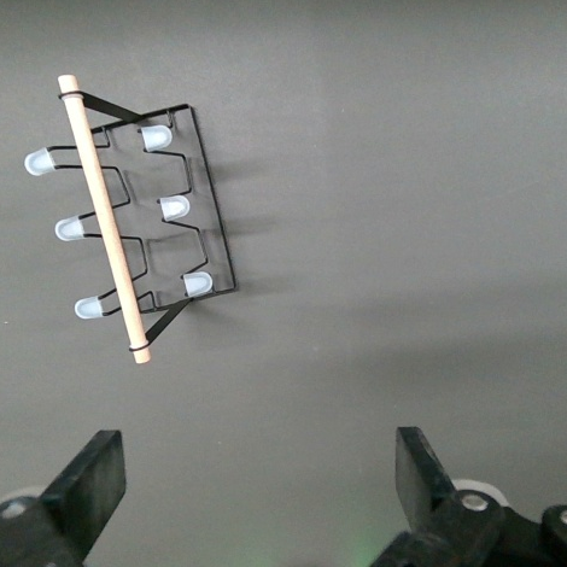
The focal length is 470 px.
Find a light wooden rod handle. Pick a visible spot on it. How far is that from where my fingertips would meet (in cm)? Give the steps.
Where the fingertips would meet: at (261, 459), depth ≈ 16.4 cm
Light wooden rod handle: at (68, 83), depth ≈ 37.3 cm
Forward = object depth - fingertip depth = 37.3 - 16.4 = 20.9 cm
Right of the fingertips ≈ -16.9 cm
Down from the fingertips ≈ -22.2 cm
Distance = √(forward² + right² + down²) = √(20.9² + (-16.9)² + (-22.2)²) = 34.9 cm
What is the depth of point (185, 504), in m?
0.642
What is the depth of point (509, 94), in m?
0.537
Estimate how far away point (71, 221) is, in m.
0.422
